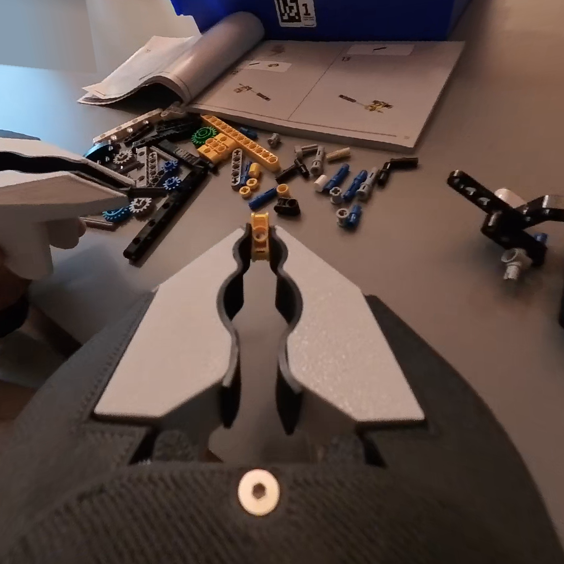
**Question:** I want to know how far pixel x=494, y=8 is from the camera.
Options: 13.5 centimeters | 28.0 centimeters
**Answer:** 28.0 centimeters

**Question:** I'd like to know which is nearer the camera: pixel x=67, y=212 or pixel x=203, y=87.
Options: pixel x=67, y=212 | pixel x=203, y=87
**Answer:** pixel x=67, y=212

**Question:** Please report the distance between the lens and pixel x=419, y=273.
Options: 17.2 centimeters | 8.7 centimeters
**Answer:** 17.2 centimeters

